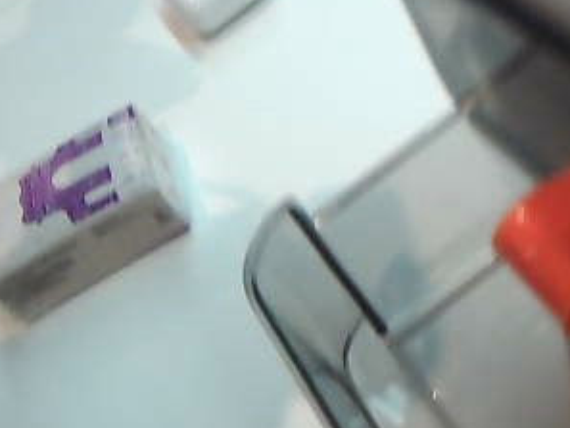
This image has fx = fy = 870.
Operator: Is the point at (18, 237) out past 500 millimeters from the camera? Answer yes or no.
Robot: no
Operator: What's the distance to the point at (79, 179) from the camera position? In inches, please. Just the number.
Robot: 12.7
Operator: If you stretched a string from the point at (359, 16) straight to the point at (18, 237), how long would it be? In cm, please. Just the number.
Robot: 15.7
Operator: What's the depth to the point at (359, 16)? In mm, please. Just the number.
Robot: 355
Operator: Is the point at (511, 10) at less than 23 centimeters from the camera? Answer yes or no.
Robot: yes
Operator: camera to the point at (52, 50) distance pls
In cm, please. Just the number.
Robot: 44.5
